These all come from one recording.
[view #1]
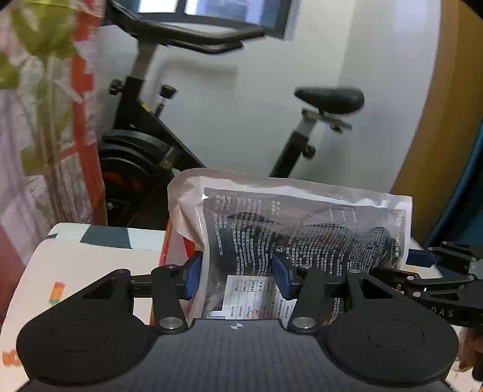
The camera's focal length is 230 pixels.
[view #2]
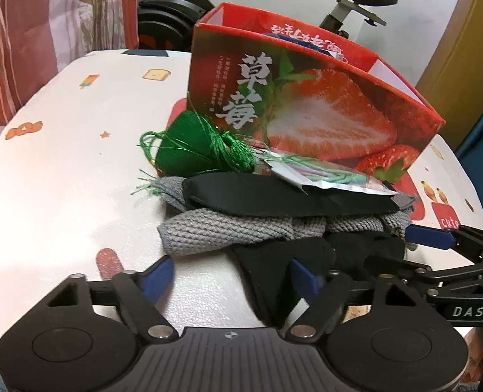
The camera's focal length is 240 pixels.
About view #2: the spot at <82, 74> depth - 0.31 m
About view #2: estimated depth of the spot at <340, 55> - 0.36 m
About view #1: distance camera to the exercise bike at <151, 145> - 0.67 m
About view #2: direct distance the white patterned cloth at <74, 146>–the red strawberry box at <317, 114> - 0.26 m
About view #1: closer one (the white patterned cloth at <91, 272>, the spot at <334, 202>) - the spot at <334, 202>
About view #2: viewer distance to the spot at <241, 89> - 0.22 m
